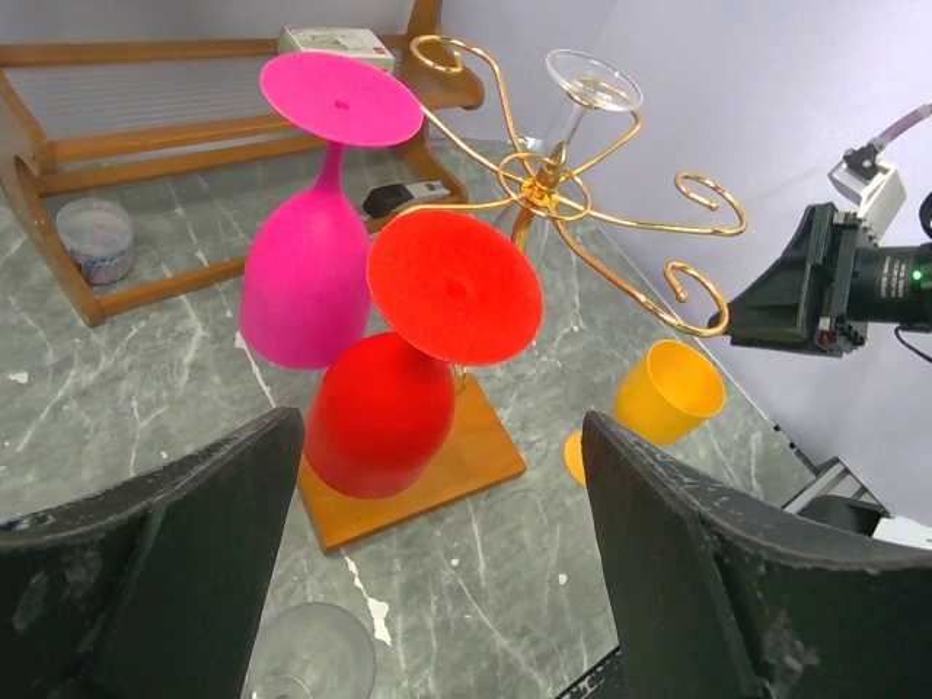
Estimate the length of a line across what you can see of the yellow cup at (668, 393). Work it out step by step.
True span ≈ 7.2 cm
Opposite edges: (636, 367), (702, 422)
Apparent span = √((702 − 636)² + (422 − 367)²) = 86 px
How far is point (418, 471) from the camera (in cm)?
32.0
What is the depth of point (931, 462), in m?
0.696
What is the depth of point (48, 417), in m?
0.457
